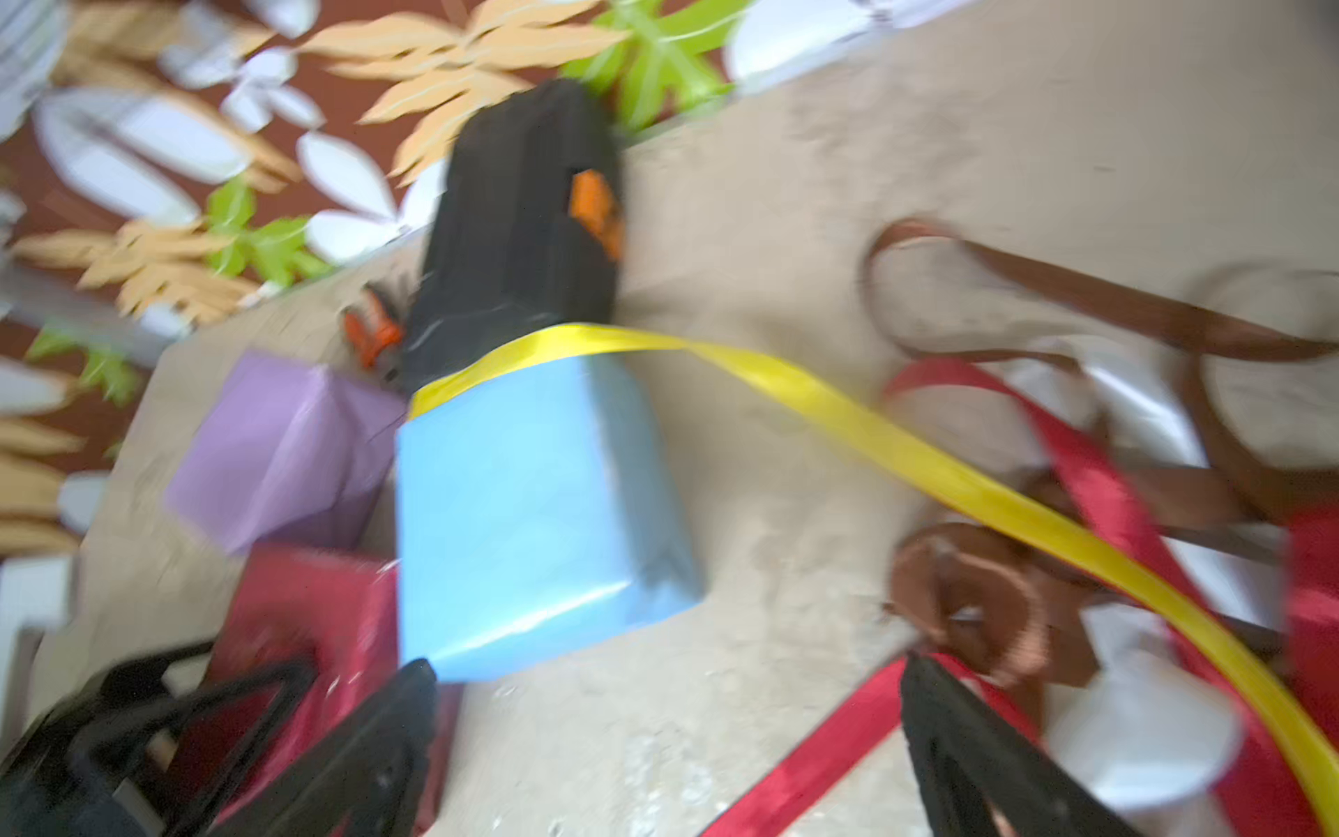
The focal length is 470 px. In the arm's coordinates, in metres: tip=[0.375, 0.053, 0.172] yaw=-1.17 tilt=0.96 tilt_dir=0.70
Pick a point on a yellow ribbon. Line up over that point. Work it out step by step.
Yellow ribbon: at (913, 460)
Where the gripper would land: (794, 665)
Gap right in the picture ≈ 0.068 m
Gap up in the picture ≈ 0.083 m
Picture right, in the arm's axes = (cos(yaw), sin(yaw)) = (cos(-1.17), sin(-1.17)) = (0.390, -0.921)
Picture up, in the arm's axes = (-sin(yaw), cos(yaw)) = (0.921, 0.390)
Move = gap right * picture right + gap up * picture up = 0.068 * (0.390, -0.921) + 0.083 * (0.921, 0.390) = (0.103, -0.030) m
New position = tip + move = (0.375, 0.053) + (0.103, -0.030) = (0.478, 0.023) m
Distance to move = sqrt(0.103^2 + (-0.030)^2) = 0.107 m
Lined up before moving (within 0.02 m)? 0.107 >= 0.02, so no
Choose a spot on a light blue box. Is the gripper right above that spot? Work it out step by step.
Light blue box: at (546, 553)
Where the gripper would land: (794, 665)
Gap right in the picture ≈ -0.093 m
Gap up in the picture ≈ 0.044 m
Picture right, in the arm's axes = (cos(yaw), sin(yaw)) = (cos(-1.17), sin(-1.17)) = (0.390, -0.921)
Picture up, in the arm's axes = (-sin(yaw), cos(yaw)) = (0.921, 0.390)
Move = gap right * picture right + gap up * picture up = -0.093 * (0.390, -0.921) + 0.044 * (0.921, 0.390) = (0.004, 0.103) m
New position = tip + move = (0.375, 0.053) + (0.004, 0.103) = (0.379, 0.156) m
Distance to move = sqrt(0.004^2 + 0.103^2) = 0.103 m
Lined up (within 0.02 m)? 0.103 >= 0.02, so no
